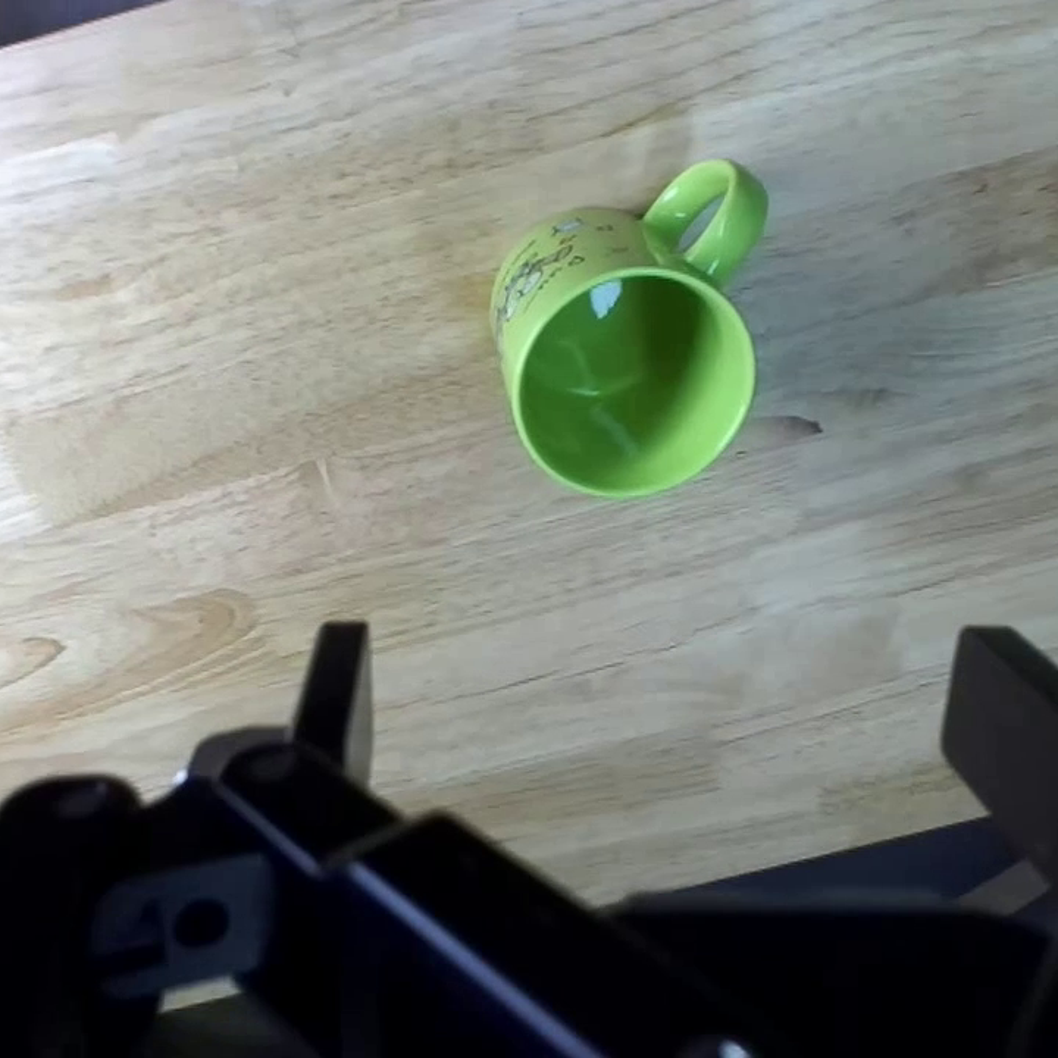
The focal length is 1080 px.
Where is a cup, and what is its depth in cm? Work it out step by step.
Pixel: (626, 351)
Edge pixels: (613, 497), (632, 213)
Size in pixels = √((632 − 613)² + (497 − 213)²) = 285 px
True size ≈ 11.1 cm
Depth = focal length × true size / size in pixels = 1080 × 11.1 / 285 = 42.1 cm
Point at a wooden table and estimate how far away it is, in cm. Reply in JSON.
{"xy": [209, 443], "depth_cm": 47.5}
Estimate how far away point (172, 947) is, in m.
0.114
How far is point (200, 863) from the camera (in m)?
0.111
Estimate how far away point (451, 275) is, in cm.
44.7
